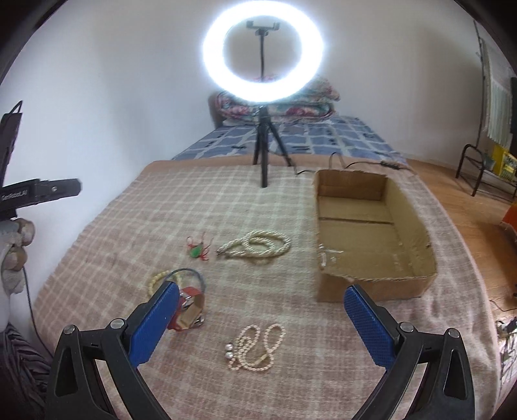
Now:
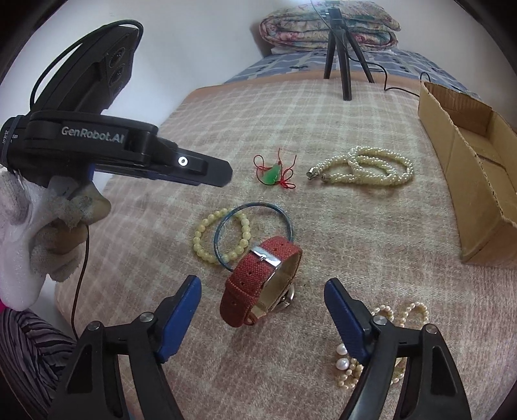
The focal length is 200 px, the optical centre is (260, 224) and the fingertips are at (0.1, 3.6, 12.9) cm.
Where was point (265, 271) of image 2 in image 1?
[182, 300]
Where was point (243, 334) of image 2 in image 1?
[176, 340]
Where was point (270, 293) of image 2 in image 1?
[189, 316]
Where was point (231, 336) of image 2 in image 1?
[169, 341]
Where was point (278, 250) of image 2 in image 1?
[190, 292]
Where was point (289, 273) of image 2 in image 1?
[199, 307]
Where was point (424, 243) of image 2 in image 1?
[284, 291]
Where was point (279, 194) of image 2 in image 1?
[199, 263]
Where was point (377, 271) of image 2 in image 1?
[250, 307]
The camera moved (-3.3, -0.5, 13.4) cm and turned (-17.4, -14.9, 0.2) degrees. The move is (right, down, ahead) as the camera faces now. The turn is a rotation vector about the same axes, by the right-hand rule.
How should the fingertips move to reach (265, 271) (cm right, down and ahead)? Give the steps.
In image 1: (182, 300)
Lens distortion: too large to triangulate
Depth ~ 10.0 cm
Right of the camera = (x - centre x) * depth / focal length = (265 - 260) * 10.0 / 200 = 0.2 cm
Down from the camera = (y - centre y) * depth / focal length = (271 - 224) * 10.0 / 200 = 2.4 cm
From the fingertips = (right, down, depth) - fingertips = (0.2, 2.4, 10.0) - (0.1, 3.6, 12.9) = (0.1, -1.2, -2.9) cm
Would closing now pinch that exact spot? no
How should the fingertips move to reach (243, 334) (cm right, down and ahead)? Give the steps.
In image 1: (176, 340)
Lens distortion: too large to triangulate
Depth ~ 13.2 cm
Right of the camera ~ -1.3 cm
Down from the camera ~ 8.2 cm
From the fingertips = (right, down, depth) - fingertips = (-1.3, 8.2, 13.2) - (0.1, 3.6, 12.9) = (-1.4, 4.6, 0.3) cm
Would closing now pinch that exact spot? no
